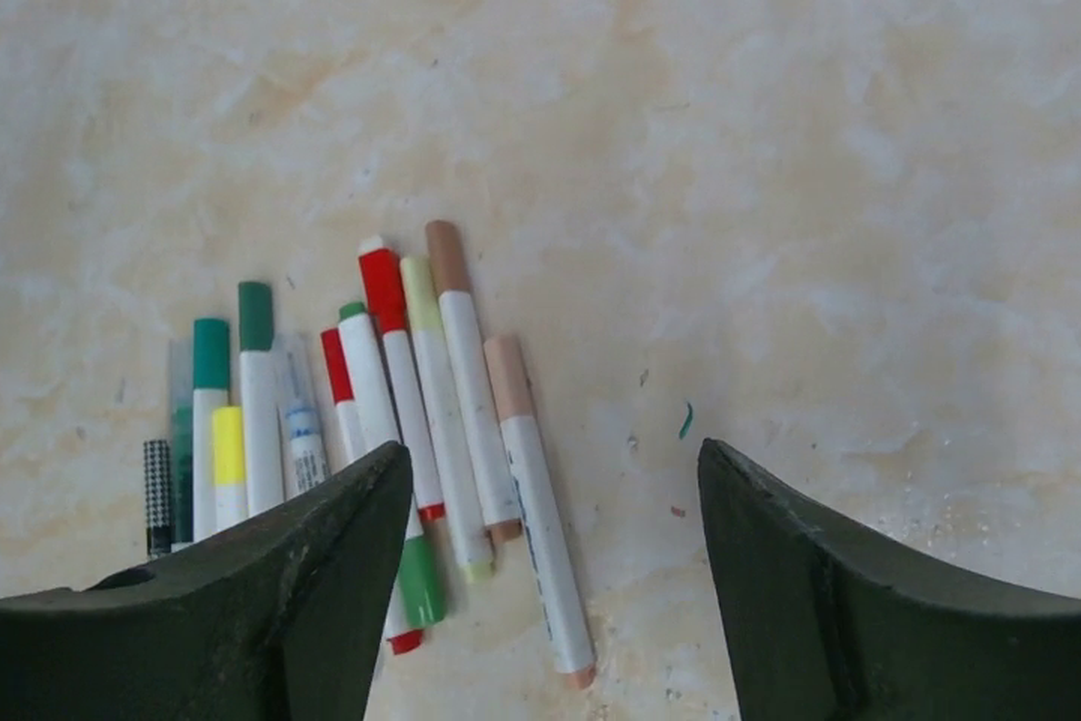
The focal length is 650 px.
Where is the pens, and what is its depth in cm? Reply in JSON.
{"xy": [446, 394], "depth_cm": 24.6}
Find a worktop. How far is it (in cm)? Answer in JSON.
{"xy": [912, 226], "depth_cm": 22.2}
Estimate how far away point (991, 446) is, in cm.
20.5
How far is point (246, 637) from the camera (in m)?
0.070
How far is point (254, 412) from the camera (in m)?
0.252
